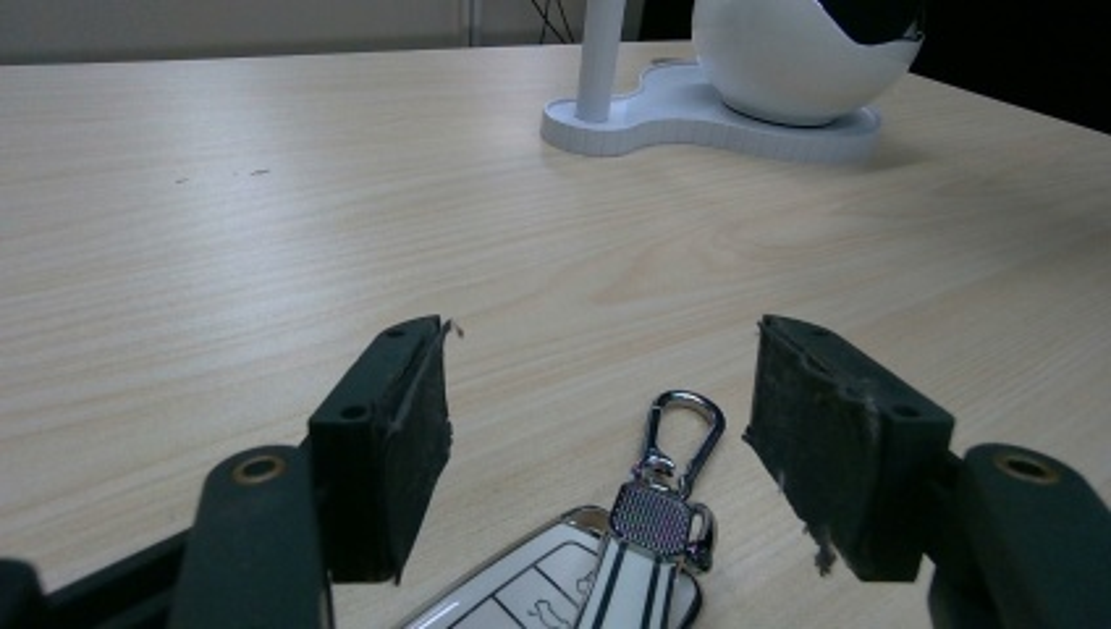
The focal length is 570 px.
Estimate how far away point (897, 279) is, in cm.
24.2
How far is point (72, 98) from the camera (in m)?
0.298
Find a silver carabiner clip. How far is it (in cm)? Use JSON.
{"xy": [653, 470], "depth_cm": 14.2}
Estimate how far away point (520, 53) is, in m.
0.464
